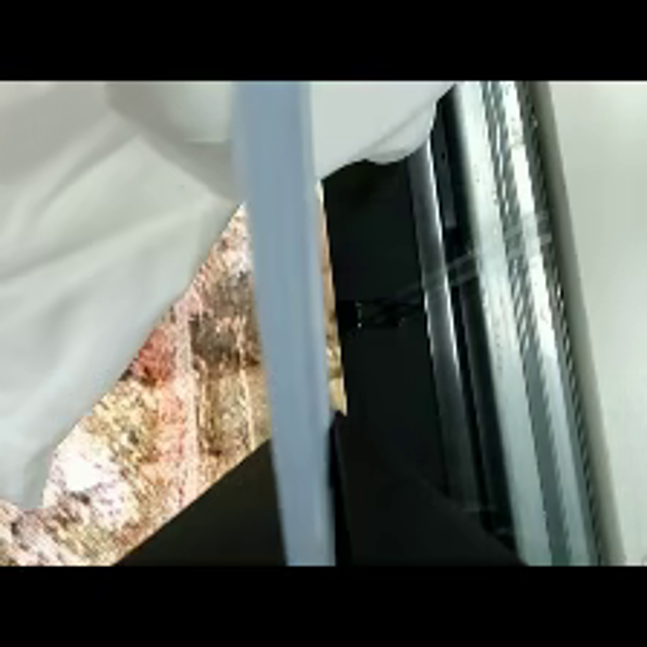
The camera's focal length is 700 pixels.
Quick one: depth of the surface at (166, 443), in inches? 9.9 inches.
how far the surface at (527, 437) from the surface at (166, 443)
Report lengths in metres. My estimate is 0.162 metres.
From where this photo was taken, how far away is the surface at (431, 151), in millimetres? The depth is 315 millimetres.
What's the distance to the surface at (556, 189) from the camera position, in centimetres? The camera is 31.4 centimetres from the surface at (556, 189).
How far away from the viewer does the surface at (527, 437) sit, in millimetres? Looks like 311 millimetres.
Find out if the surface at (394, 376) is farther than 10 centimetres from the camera yes
